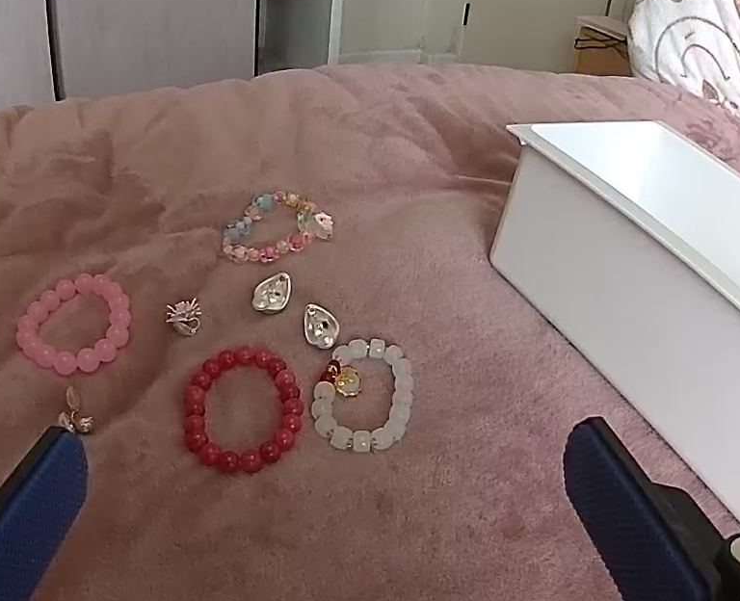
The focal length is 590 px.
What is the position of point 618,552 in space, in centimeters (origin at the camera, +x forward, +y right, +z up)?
(8.8, 4.2, -4.3)

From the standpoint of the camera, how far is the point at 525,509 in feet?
0.829

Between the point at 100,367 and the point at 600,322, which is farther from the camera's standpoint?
the point at 600,322

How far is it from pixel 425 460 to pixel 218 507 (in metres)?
0.096

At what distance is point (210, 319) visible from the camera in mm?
322

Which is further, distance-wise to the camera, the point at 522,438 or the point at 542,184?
the point at 542,184

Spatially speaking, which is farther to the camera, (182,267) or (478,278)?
(478,278)

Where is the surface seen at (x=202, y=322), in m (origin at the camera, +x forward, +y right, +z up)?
(0.319, -0.092, -0.013)

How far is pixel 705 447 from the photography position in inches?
10.56

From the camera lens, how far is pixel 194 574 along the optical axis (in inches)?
8.23

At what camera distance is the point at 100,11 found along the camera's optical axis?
131.6 cm

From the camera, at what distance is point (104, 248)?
34.8 cm

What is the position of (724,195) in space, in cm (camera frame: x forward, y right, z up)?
(37.4, 26.1, 7.2)

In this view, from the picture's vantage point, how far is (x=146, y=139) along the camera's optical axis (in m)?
0.436

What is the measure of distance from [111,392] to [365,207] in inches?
8.75

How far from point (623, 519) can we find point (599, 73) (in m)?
1.567

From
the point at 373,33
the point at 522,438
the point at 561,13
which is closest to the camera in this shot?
the point at 522,438

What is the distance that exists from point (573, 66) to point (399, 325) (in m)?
1.434

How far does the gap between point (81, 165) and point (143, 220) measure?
0.255 feet

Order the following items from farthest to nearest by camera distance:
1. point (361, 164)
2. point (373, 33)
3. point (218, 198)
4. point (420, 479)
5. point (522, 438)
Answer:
point (373, 33)
point (361, 164)
point (218, 198)
point (522, 438)
point (420, 479)

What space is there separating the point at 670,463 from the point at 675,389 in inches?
1.63

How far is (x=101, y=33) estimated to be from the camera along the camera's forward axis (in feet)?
4.442

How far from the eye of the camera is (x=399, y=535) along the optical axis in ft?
0.775
